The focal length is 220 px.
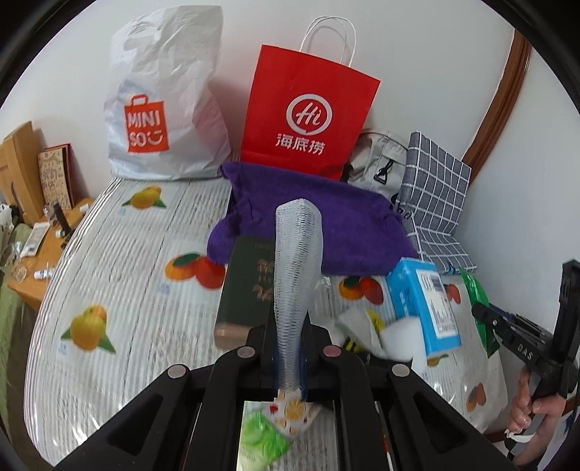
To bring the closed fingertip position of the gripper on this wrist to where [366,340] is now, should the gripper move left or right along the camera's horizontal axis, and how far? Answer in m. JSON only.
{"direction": "right", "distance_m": 0.092}

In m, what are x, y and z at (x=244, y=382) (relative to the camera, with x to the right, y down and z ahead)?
(-0.014, 0.043, 0.064)

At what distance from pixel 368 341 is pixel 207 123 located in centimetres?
39.5

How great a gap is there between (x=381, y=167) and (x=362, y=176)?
5.1 cm

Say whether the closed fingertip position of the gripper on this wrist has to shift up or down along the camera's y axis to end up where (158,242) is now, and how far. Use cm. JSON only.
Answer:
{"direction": "up", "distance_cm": 4.8}

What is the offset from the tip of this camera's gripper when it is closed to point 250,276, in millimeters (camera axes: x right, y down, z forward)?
(-36, -10, 91)

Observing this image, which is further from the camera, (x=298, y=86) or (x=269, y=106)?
(x=269, y=106)

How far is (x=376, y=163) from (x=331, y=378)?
0.502 meters

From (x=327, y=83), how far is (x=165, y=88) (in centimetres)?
26.8

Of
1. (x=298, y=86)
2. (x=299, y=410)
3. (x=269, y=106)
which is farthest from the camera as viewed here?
(x=269, y=106)

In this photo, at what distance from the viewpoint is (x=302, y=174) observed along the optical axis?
431 millimetres

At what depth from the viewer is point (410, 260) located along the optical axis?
31.4cm

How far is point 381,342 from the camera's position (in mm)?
230

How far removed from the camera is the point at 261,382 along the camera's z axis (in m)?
0.063

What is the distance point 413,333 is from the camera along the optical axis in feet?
0.721

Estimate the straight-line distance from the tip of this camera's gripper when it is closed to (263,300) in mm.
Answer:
81

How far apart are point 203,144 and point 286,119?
0.159 metres

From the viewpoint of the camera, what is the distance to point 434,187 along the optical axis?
421mm

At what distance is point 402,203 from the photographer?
418 mm

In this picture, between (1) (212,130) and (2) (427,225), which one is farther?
(2) (427,225)

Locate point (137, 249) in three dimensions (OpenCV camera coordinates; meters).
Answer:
(-0.212, -0.003, 0.268)

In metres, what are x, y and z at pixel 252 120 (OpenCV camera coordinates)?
(-0.063, -0.244, 0.361)

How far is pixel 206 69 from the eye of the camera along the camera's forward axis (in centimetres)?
22.4

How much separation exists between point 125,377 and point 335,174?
513mm

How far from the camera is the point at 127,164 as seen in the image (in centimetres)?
32.0

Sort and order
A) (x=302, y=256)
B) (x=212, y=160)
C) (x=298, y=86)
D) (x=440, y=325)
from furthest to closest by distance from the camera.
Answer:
(x=212, y=160) → (x=298, y=86) → (x=440, y=325) → (x=302, y=256)

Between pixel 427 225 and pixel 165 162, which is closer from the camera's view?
pixel 165 162
